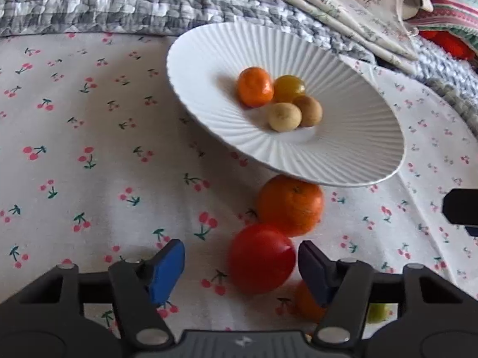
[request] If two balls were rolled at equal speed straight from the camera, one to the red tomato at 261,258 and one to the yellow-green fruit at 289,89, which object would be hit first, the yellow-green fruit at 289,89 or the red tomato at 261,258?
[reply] The red tomato
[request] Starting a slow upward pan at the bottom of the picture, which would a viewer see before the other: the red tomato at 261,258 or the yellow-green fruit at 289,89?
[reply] The red tomato
